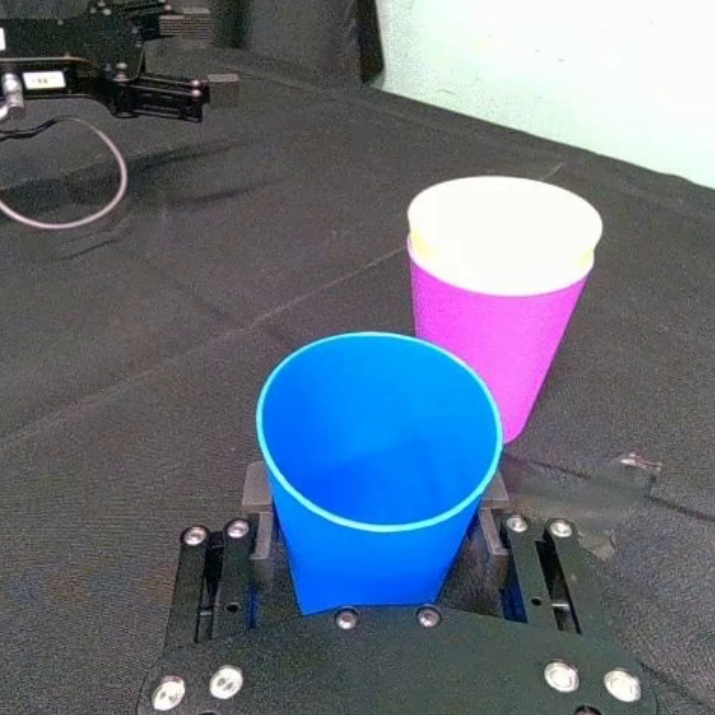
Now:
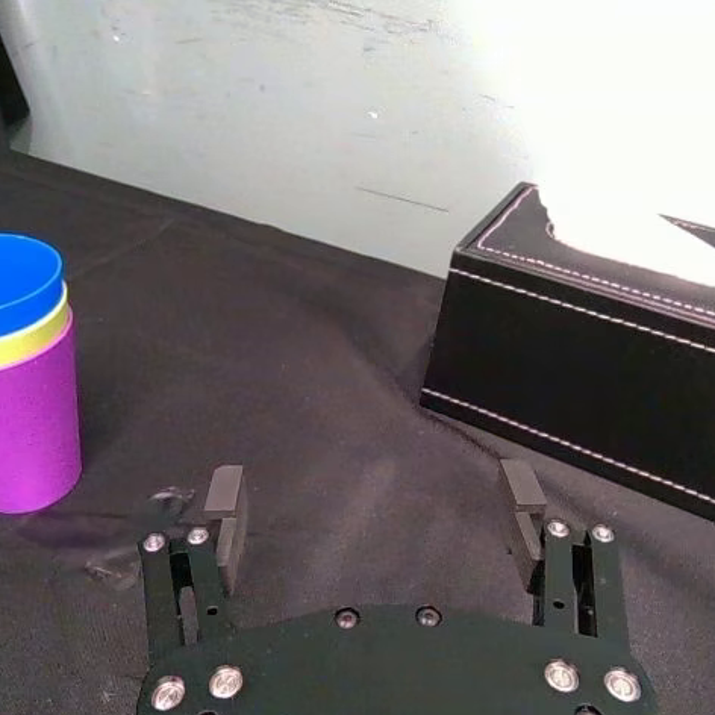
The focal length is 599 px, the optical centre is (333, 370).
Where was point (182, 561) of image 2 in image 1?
on the gripper
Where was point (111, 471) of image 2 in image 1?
[560, 424]
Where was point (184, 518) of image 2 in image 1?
[653, 494]
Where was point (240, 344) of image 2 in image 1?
[675, 306]
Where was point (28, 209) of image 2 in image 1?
[412, 147]
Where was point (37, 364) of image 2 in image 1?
[573, 295]
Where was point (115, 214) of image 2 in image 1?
[500, 155]
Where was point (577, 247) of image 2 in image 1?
out of view
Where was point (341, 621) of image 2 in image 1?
on the gripper
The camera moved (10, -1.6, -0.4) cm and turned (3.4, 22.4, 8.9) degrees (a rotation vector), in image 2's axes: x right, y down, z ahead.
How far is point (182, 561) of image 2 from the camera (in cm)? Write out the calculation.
In image 1: it moves with the camera, so can't triangulate
Depth by eye ~ 15.6 cm
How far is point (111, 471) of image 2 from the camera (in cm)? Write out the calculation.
In image 1: (560, 424)
Lens distortion: small
Corrected for the turn = (560, 424) rotated by (-3.4, -22.4, -8.9) degrees = (325, 439)
Shift in x = 325 - 111 = 214 px
Pixels from centre = 325 - 333 = -8 px
Depth = (focal length * move right - pixels from centre * move ahead) / shift = (599 * 10 - (-8) * (-0.4)) / 214 = (5990 - 3.2) / 214 = 5986.8 / 214 = 28.0 cm
